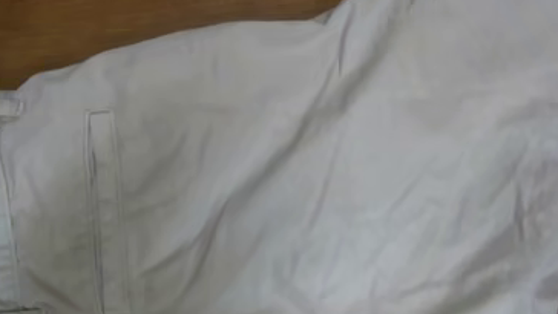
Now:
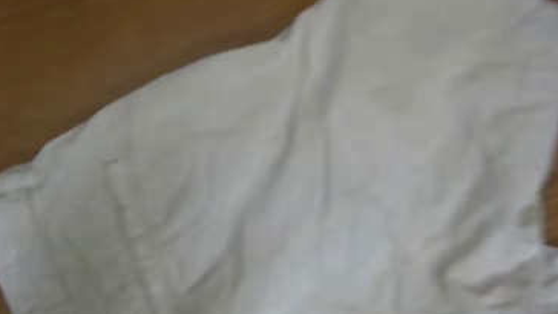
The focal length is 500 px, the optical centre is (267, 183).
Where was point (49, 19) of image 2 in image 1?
out of view
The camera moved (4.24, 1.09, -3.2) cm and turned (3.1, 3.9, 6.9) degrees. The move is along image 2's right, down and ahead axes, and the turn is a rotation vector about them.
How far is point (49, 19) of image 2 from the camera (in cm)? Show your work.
Match in image 1: out of view, so can't triangulate
Depth by eye ≈ 40.0 cm
